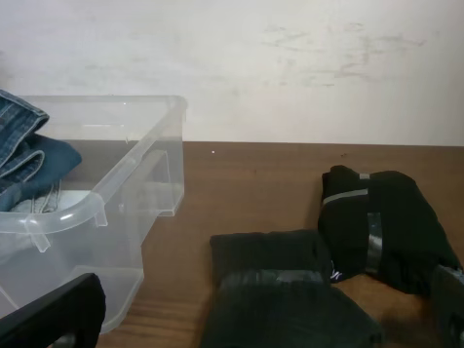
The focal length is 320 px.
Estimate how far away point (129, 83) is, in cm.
59.3
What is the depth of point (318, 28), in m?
0.519
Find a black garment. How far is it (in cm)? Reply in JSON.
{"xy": [281, 311], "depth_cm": 24.4}
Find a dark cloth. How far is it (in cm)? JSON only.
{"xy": [415, 245], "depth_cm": 29.5}
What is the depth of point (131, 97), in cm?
41.6
